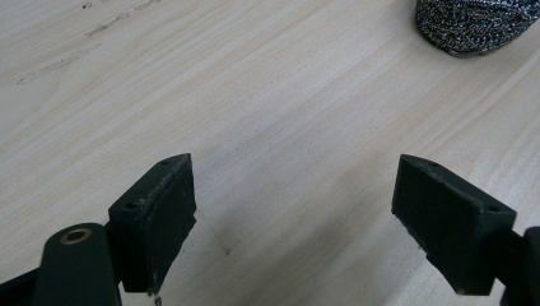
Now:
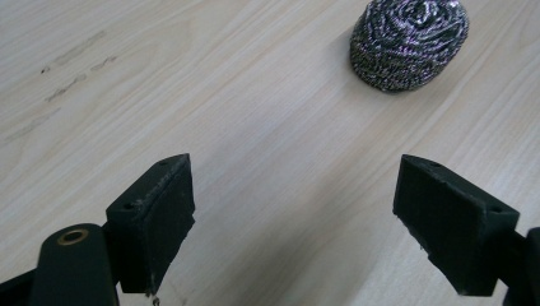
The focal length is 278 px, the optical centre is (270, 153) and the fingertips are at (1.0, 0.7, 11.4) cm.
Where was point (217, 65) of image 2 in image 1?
[269, 15]
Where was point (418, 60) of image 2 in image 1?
[505, 11]
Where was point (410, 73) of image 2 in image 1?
[492, 28]
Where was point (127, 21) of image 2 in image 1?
out of view
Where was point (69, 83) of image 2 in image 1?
[111, 20]
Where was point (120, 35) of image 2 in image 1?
out of view
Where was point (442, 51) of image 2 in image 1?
[535, 3]
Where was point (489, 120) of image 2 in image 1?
out of view
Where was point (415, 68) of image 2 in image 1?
[500, 22]
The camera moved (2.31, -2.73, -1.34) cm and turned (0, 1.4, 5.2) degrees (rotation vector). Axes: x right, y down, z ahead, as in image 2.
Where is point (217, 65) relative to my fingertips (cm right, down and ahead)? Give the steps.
Match in image 1: (269, 15)
Lens distortion: small
Corrected for the turn = (269, 15) rotated by (0, -1.4, -5.2) degrees = (250, 16)
Shift in y = 16 - 65 = -49 px
Pixels from centre = 16 - 153 = -137 px
Depth = (focal length · move down - pixels from centre · move ahead) / shift = (278 · (-2.73) - (-137) · (-1.34)) / (-49) = (-758.94 - 183.58) / (-49) = -942.52 / (-49) = 19.2 cm
Right of the camera = (x - centre x) · depth / focal length = (217 - 270) · 19.2 / 278 = -3.7 cm
Down from the camera = (y - centre y) · depth / focal length = (65 - 153) · 19.2 / 278 = -6.1 cm
From the fingertips = (right, down, depth) - fingertips = (-3.7, -6.1, 19.2) - (1.0, 0.7, 11.4) = (-4.7, -6.8, 7.8) cm
Is that point where the fingertips would close? no
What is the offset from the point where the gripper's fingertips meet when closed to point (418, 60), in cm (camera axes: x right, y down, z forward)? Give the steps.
Match in image 1: (505, 11)
Lens distortion: small
Corrected for the turn = (505, 11) rotated by (0, -1.4, -5.2) degrees = (480, -6)
Shift in y = -6 - 60 = -66 px
Pixels from centre = -6 - 153 = -159 px
Depth = (focal length · move down - pixels from centre · move ahead) / shift = (278 · (-2.73) - (-159) · (-1.34)) / (-66) = (-758.94 - 213.06) / (-66) = -972 / (-66) = 14.7 cm
Right of the camera = (x - centre x) · depth / focal length = (418 - 270) · 14.7 / 278 = 7.8 cm
Down from the camera = (y - centre y) · depth / focal length = (60 - 153) · 14.7 / 278 = -4.9 cm
From the fingertips = (right, down, depth) - fingertips = (7.8, -4.9, 14.7) - (1.0, 0.7, 11.4) = (6.8, -5.6, 3.3) cm
Is that point where the fingertips would close? no
